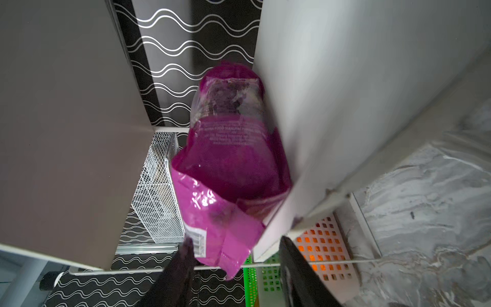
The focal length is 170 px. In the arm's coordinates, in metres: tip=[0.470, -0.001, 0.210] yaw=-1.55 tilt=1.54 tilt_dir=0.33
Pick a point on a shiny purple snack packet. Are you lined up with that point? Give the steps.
Shiny purple snack packet: pixel (228, 164)
Where the gripper would land if lowered vertically: (291, 248)
Error right in the picture: about 0.029 m (measured in the arm's xy plane; from this camera angle, the point appears left of the landing spot)
Error up in the picture: about 0.030 m
Picture right, in the arm's axes = (cos(yaw), sin(yaw)) = (cos(-1.55), sin(-1.55)) = (0.021, -1.000)
Picture up, in the arm's axes = (-sin(yaw), cos(yaw)) = (1.000, 0.021)
Move = error right * picture right + error up * picture up = 0.029 * (0.021, -1.000) + 0.030 * (1.000, 0.021) = (0.031, -0.028) m
Goal = tip + move = (0.470, -0.001) + (0.031, -0.028) = (0.501, -0.029) m
Length of the move = sqrt(0.031^2 + (-0.028)^2) = 0.042 m
Lined up (within 0.02 m)? 0.042 >= 0.02, so no
